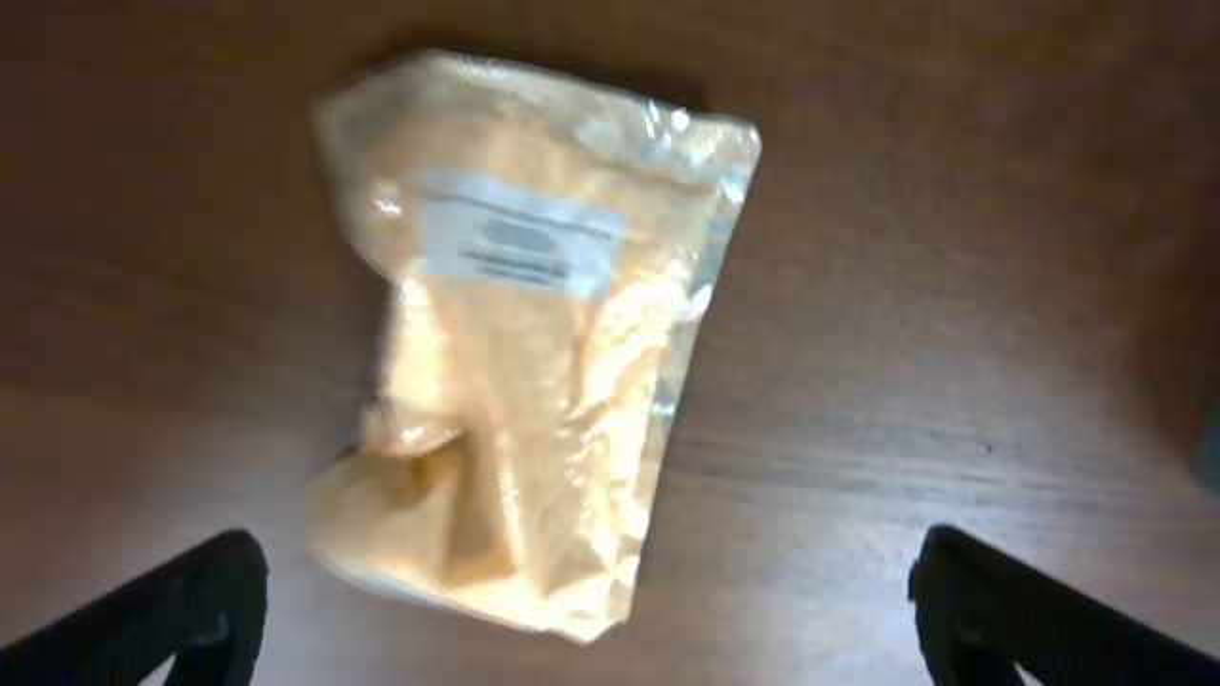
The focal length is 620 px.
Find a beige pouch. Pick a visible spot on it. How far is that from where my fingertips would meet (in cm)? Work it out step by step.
Where the fingertips would meet: at (606, 563), depth ≈ 9.5 cm
Beige pouch: at (540, 191), depth ≈ 20.3 cm
Forward = object depth - fingertip depth = 20.3 - 9.5 = 10.8 cm
Right of the fingertips ≈ -2.3 cm
Down from the fingertips ≈ -8.4 cm
Total distance = √(forward² + right² + down²) = √(10.8² + (-2.3)² + (-8.4)²) = 13.9 cm
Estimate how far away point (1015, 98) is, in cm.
22.1
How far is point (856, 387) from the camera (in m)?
0.25
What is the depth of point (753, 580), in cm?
28.1
